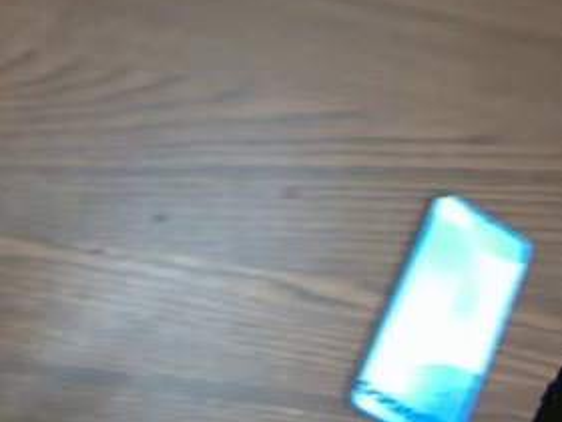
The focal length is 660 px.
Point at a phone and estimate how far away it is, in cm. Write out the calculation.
Position in the image: (434, 344)
Opposite edges: (389, 302), (496, 344)
Size in the image = sqrt((496 - 389)^2 + (344 - 302)^2) = 115 px
Real size: about 7.8 cm
Depth = focal length * real size / size in the image = 660 * 7.8 / 115 = 44.8 cm
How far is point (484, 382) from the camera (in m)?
0.428
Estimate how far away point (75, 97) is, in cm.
42.0
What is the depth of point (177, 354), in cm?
39.4
